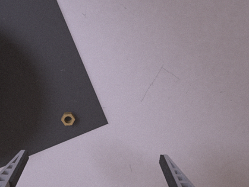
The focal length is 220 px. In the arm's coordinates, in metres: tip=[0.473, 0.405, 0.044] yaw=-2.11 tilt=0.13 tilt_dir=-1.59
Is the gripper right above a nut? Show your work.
Nut: at (67, 122)
Where the gripper would land: (86, 114)
Error right in the picture ≈ -0.021 m
Error up in the picture ≈ -0.007 m
Picture right, in the arm's axes = (cos(yaw), sin(yaw)) = (cos(-2.11), sin(-2.11)) = (-0.513, -0.858)
Picture up, in the arm's axes = (-sin(yaw), cos(yaw)) = (0.858, -0.513)
Move = error right × picture right + error up × picture up = -0.021 × (-0.513, -0.858) + (-0.007) × (0.858, -0.513) = (0.005, 0.022) m
New position = tip + move = (0.473, 0.405) + (0.005, 0.022) = (0.478, 0.427) m
Length of the move = √(0.005² + 0.022²) = 0.023 m
Lined up (within 0.02 m)? 0.023 ≥ 0.02, so no
